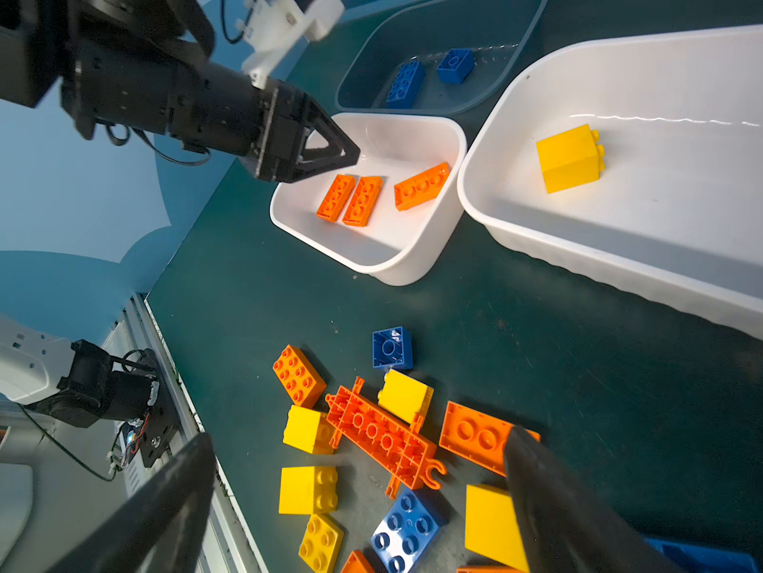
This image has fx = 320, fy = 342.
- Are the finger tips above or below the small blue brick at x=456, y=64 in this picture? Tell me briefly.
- The finger tips appear below the small blue brick at x=456, y=64 in the picture.
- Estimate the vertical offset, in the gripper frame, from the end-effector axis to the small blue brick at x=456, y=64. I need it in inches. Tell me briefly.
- 4.5 inches up.
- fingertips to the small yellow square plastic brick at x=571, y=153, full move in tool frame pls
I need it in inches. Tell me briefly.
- Go 7.2 inches right, 1.7 inches up and 8.2 inches forward.
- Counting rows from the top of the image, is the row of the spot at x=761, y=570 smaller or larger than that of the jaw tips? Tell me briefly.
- The row number is larger for the spot at x=761, y=570.
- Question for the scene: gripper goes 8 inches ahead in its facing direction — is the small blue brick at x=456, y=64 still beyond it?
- yes
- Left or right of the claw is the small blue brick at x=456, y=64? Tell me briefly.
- Right!
